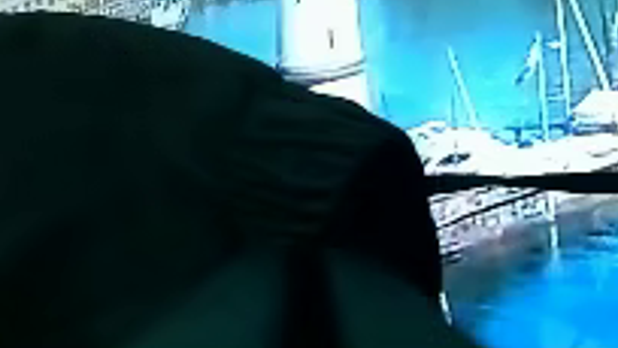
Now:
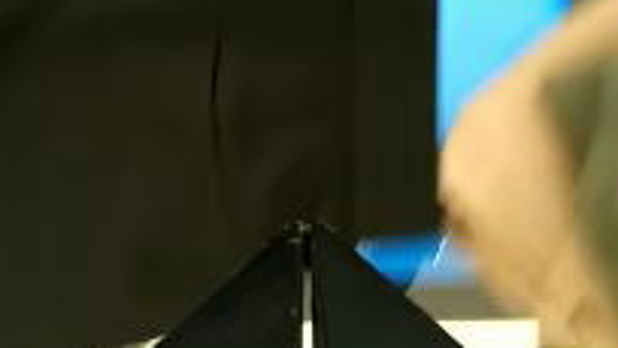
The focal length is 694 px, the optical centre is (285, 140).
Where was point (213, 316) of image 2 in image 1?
on the gripper
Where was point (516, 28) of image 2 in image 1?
out of view
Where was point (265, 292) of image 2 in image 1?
on the gripper
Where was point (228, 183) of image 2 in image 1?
out of view
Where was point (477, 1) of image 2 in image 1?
out of view
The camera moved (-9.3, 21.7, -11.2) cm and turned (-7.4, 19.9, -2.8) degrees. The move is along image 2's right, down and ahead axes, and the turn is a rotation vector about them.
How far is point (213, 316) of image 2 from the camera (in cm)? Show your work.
Match in image 1: it moves with the camera, so can't triangulate
Estimated depth ~ 13.4 cm
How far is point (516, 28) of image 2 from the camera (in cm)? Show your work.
Match in image 1: out of view, so can't triangulate
Estimated depth ~ 42.1 cm
